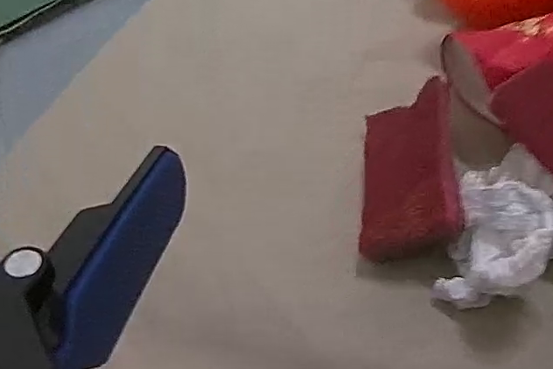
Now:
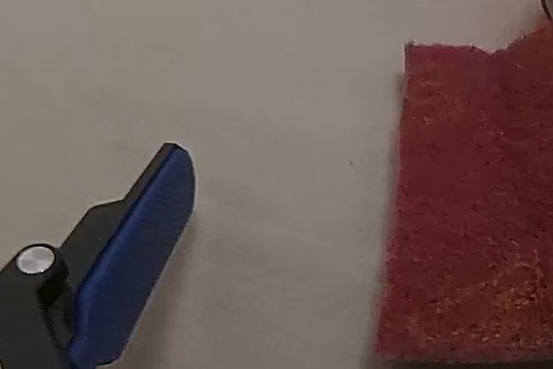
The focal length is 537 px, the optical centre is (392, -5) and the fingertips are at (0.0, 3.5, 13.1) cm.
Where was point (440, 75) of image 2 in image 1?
[383, 125]
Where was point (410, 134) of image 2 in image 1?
[366, 157]
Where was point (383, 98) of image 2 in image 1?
[356, 146]
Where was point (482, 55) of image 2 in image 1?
[404, 109]
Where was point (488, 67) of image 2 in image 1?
[407, 114]
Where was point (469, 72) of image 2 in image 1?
[398, 119]
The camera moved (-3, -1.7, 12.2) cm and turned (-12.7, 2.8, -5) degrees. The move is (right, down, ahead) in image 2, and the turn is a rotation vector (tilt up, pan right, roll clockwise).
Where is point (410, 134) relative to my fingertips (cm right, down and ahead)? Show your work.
In image 1: (366, 157)
Lens distortion: small
Without the rotation = (366, 157) rotated by (12.7, -2.8, 5) degrees = (333, 30)
Disparity in y = 30 - 134 = -104 px
Pixels from centre = 30 - (-5) = 35 px
Depth = (focal length * move down - pixels from centre * move ahead) / disparity = (537 * (-1.7) - 35 * 12.2) / (-104) = (-912.9 - 427) / (-104) = -1339.9 / (-104) = 12.9 cm
Right of the camera = (x - centre x) * depth / focal length = (410 - 392) * 12.9 / 537 = 0.4 cm
Down from the camera = (y - centre y) * depth / focal length = (134 - (-5)) * 12.9 / 537 = 3.3 cm
Offset = (right, down, depth) - fingertips = (0.4, 3.3, 12.9) - (0.0, 3.5, 13.1) = (0.4, -0.2, -0.2) cm
Would closing now pinch that exact spot? yes
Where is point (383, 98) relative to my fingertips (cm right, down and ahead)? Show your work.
In image 1: (356, 146)
Lens distortion: small
Without the rotation = (356, 146) rotated by (12.7, -2.8, 5) degrees = (324, 19)
Disparity in y = 19 - 98 = -79 px
Pixels from centre = 19 - (-5) = 24 px
Depth = (focal length * move down - pixels from centre * move ahead) / disparity = (537 * (-1.7) - 24 * 12.2) / (-79) = (-912.9 - 292.8) / (-79) = -1205.7 / (-79) = 15.3 cm
Right of the camera = (x - centre x) * depth / focal length = (383 - 392) * 15.3 / 537 = -0.3 cm
Down from the camera = (y - centre y) * depth / focal length = (98 - (-5)) * 15.3 / 537 = 2.9 cm
Offset = (right, down, depth) - fingertips = (-0.3, 2.9, 15.3) - (0.0, 3.5, 13.1) = (-0.3, -0.6, 2.2) cm
Would closing now pinch that exact spot? no
